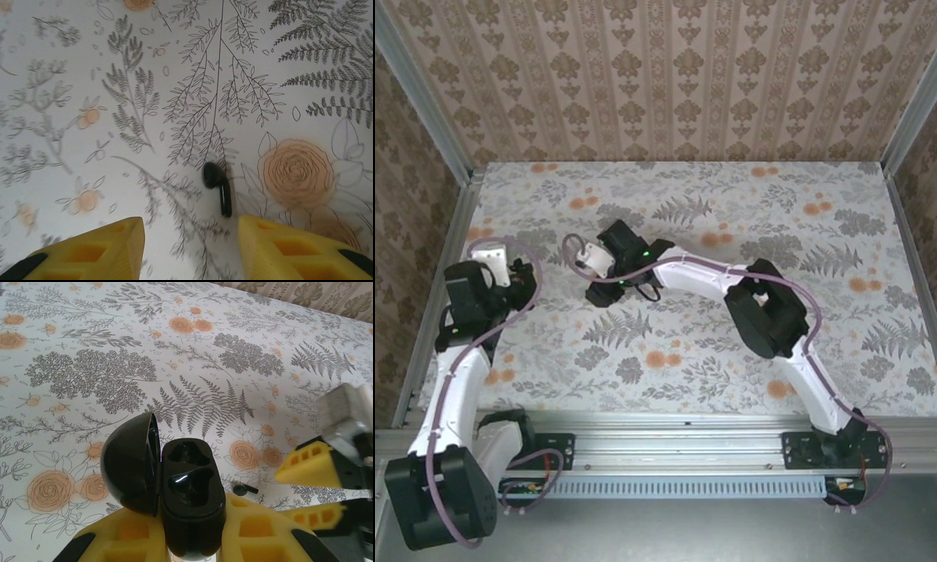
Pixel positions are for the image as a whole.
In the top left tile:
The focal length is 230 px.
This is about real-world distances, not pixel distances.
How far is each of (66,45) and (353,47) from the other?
20.7cm

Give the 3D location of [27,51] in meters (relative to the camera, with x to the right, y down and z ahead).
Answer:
(-0.133, -0.074, 0.187)

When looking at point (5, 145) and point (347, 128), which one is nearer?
point (347, 128)

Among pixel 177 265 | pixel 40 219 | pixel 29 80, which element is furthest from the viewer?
pixel 29 80

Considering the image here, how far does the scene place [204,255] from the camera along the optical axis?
12.8 cm

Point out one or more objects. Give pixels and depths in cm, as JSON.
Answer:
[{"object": "floral tablecloth", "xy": [88, 88], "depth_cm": 16.8}]

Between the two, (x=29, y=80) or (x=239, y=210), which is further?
(x=29, y=80)

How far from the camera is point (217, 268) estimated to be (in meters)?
0.12

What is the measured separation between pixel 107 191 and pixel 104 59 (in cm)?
9.9

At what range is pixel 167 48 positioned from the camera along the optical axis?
0.541ft

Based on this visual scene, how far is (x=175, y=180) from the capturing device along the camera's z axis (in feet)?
0.46

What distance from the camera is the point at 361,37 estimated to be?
0.469 feet

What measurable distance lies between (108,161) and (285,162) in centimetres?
11.2

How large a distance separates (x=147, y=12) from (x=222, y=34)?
63 mm

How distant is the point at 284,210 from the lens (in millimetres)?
127

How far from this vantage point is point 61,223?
0.15 meters

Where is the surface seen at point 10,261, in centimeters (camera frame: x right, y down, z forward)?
(-11.5, 7.8, 14.6)

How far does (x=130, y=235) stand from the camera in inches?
2.97
